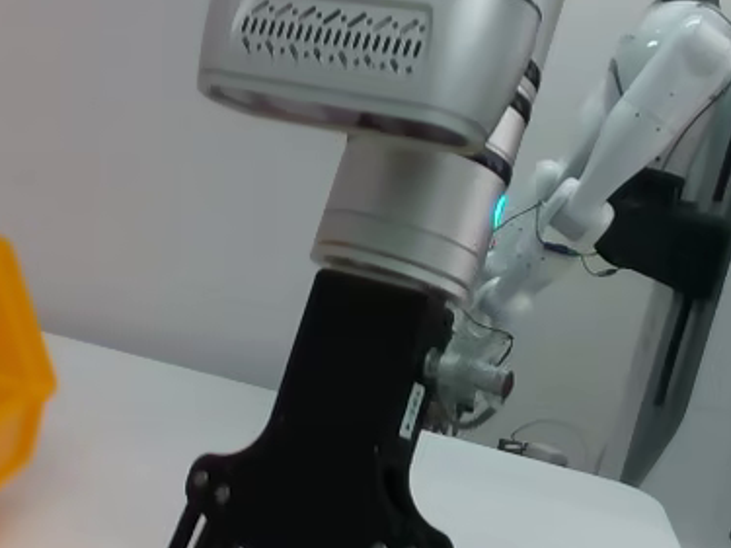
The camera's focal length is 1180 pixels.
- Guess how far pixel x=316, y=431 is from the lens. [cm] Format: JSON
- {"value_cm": 36.1}
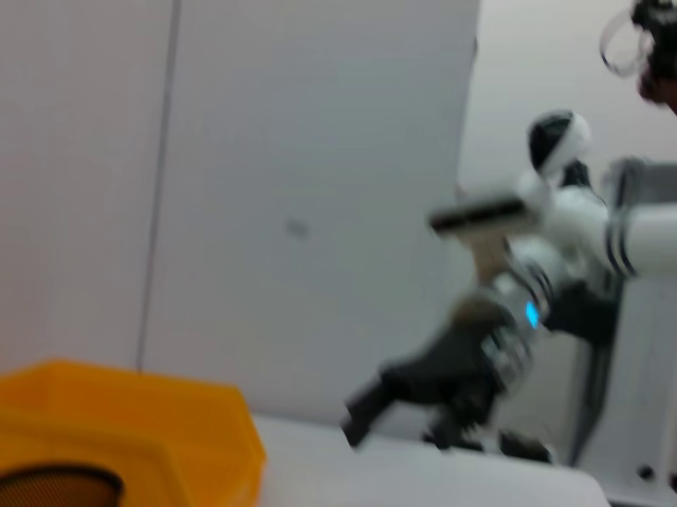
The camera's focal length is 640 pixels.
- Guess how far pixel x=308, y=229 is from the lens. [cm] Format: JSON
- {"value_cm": 85.7}
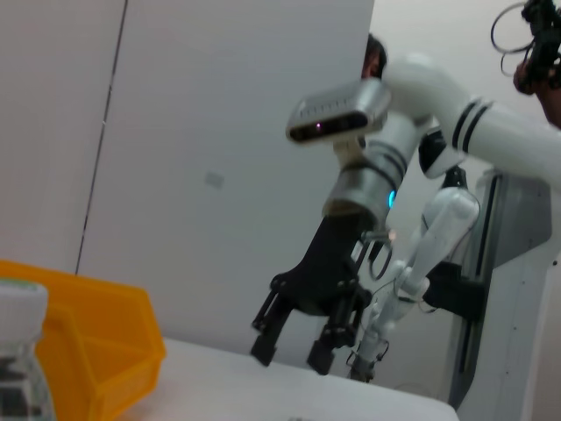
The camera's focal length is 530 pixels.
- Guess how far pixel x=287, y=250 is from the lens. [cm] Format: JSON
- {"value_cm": 83.9}
